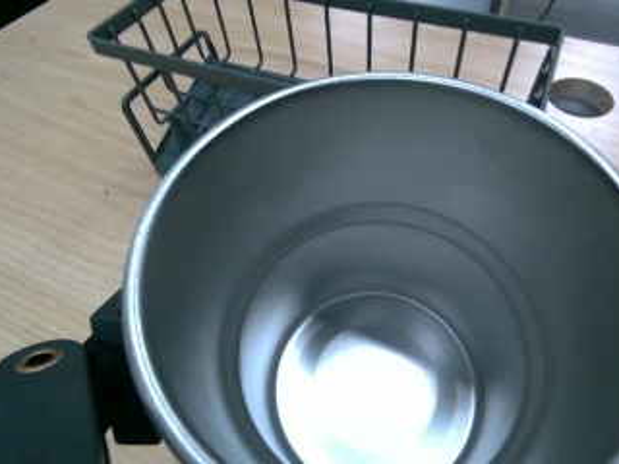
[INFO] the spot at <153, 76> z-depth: 27 centimeters
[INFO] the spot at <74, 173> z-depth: 32 centimeters
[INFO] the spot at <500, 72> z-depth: 34 centimeters
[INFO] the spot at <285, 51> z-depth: 39 centimeters
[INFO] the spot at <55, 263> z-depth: 28 centimeters
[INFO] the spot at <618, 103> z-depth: 31 centimeters
